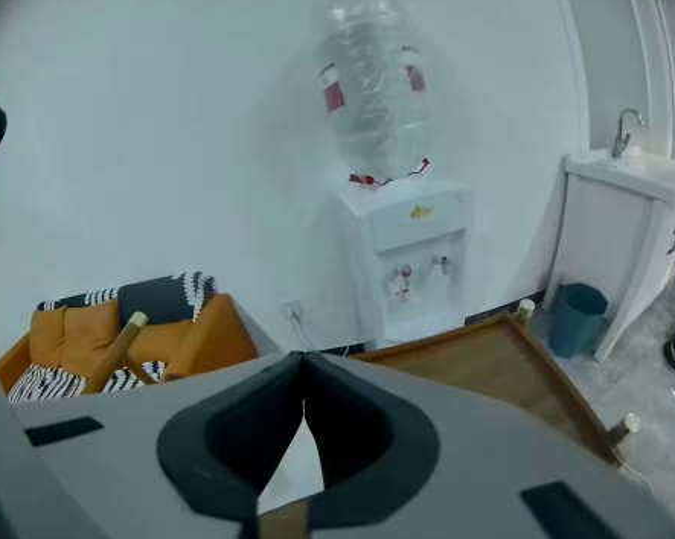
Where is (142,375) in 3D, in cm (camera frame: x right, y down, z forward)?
(-34.0, 20.4, 31.4)

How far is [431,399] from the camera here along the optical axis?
7.3 centimetres

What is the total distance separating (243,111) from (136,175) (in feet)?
1.596

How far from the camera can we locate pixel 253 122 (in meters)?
0.599

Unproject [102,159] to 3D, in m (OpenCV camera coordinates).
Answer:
(-0.905, -0.411, 0.555)

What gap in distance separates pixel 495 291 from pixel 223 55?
4.881 ft

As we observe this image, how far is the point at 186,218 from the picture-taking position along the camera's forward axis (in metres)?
0.728

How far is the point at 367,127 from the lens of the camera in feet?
1.464

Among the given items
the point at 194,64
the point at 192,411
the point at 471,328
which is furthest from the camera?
the point at 194,64

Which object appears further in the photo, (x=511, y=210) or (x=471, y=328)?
(x=511, y=210)

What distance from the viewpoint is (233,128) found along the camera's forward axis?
59.9 centimetres

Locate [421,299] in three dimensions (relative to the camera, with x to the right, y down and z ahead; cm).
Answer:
(24.2, 8.8, 66.2)

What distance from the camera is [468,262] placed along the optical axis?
1.976 ft

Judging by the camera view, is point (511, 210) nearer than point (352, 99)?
No

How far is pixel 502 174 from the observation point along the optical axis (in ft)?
2.530

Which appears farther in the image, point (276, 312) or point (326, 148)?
point (276, 312)

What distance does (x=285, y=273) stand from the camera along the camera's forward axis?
2.913ft

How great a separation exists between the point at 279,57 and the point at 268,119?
20.1 centimetres

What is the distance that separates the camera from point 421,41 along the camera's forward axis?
1.705 feet

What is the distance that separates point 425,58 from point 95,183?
4.386ft

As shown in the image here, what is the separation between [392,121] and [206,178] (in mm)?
619

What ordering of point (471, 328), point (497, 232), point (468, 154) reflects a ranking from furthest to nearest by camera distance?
point (497, 232) > point (468, 154) > point (471, 328)

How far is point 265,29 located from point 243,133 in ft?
1.128
